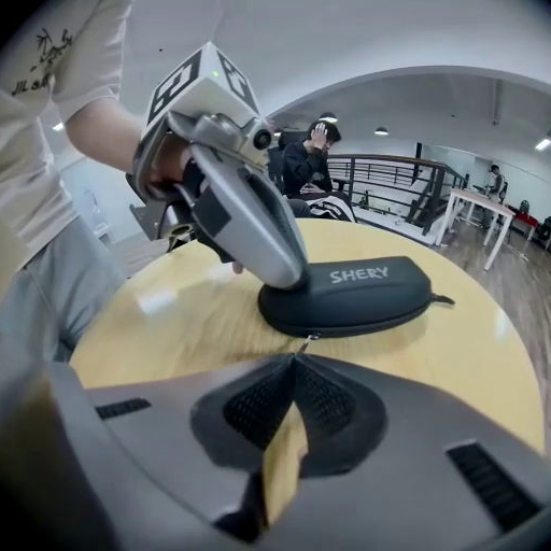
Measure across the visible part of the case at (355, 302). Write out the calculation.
True size ≈ 6.5 cm
Endpoints: (352, 261), (358, 334)
Size in pixels = √((358 − 352)² + (334 − 261)²) = 73 px
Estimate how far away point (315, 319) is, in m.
0.129
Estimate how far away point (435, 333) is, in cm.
12.8
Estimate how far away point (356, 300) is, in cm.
12.7
